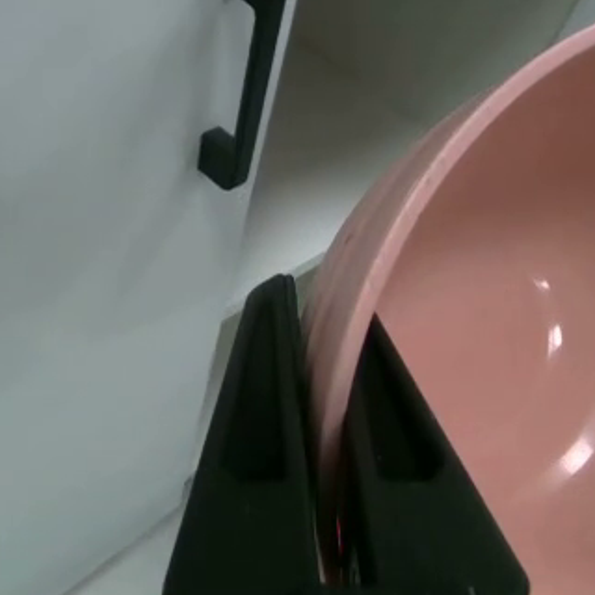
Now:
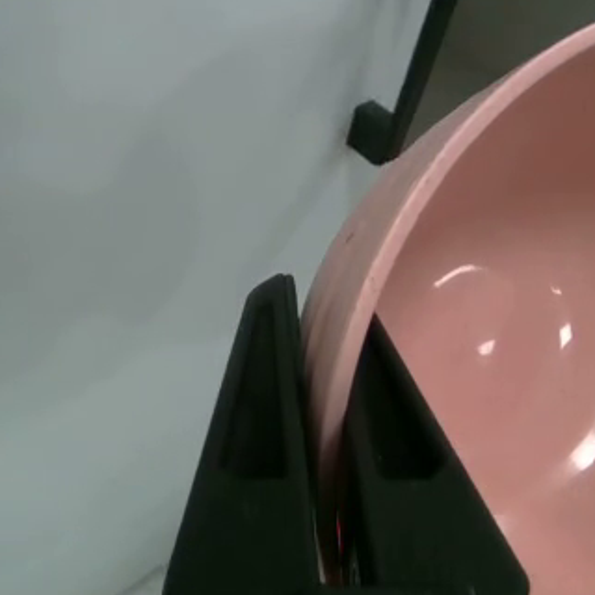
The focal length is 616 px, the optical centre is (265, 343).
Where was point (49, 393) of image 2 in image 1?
out of view
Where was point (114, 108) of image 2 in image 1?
out of view
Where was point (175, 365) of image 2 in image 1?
[27, 393]
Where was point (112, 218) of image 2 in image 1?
out of view
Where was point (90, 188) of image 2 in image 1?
out of view
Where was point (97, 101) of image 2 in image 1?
out of view
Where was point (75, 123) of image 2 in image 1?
out of view
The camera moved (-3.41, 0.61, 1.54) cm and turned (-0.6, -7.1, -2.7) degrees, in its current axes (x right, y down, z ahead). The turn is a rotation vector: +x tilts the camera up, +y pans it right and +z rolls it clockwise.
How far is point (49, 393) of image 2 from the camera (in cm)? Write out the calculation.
Match in image 1: out of view, so can't triangulate
Depth by eye: about 22.9 cm
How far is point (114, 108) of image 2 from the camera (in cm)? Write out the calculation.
Match in image 1: out of view, so can't triangulate
Depth by eye: about 15.2 cm
